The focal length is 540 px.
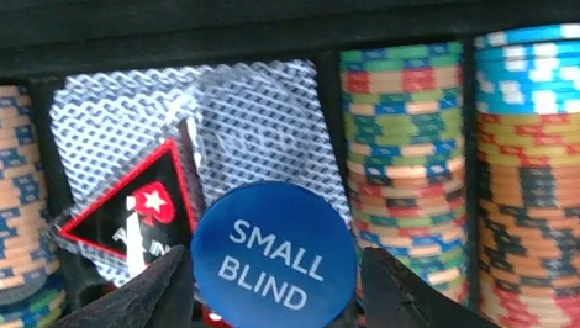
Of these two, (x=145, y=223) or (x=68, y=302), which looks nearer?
(x=145, y=223)

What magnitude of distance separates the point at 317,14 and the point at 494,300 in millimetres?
115

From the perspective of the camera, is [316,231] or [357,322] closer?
[316,231]

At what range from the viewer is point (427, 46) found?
0.161m

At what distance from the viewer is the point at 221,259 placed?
0.148 metres

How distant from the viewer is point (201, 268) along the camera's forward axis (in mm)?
149

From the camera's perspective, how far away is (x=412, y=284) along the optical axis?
11.1 centimetres

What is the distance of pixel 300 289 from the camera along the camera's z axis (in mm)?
149

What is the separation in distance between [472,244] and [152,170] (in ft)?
0.373

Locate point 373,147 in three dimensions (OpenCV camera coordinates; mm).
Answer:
(27, -5, 171)

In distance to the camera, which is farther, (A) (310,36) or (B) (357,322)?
(B) (357,322)

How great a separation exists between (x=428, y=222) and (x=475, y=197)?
2.6 cm

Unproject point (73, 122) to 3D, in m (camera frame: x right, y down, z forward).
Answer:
(-0.074, -0.014, 0.184)

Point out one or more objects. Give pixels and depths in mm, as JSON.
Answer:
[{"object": "round blue SMALL BLIND button", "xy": [274, 254], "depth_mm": 146}]

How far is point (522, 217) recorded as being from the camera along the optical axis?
0.172 m

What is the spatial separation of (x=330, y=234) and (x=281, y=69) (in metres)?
0.061

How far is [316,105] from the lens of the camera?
18.0 cm

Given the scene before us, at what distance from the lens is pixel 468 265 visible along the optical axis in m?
0.188
